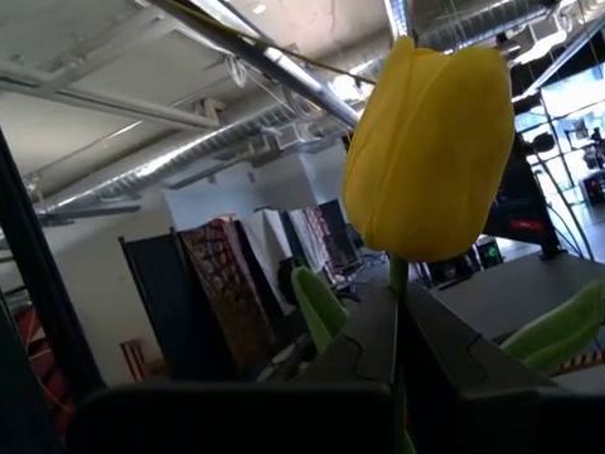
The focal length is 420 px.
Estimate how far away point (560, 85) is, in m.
4.851
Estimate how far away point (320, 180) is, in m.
5.534
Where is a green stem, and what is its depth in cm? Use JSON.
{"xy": [400, 265], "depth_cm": 10.0}
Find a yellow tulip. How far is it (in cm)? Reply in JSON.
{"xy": [434, 134], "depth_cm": 8.3}
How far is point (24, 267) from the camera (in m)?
0.542
